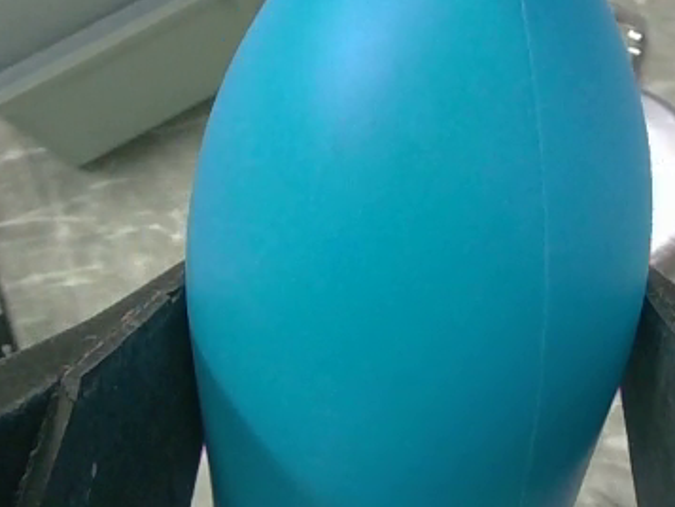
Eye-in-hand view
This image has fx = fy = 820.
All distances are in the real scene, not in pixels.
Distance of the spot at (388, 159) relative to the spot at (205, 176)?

0.030 metres

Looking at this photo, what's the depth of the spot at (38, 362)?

0.102 metres

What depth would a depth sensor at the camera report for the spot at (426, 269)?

0.094 metres

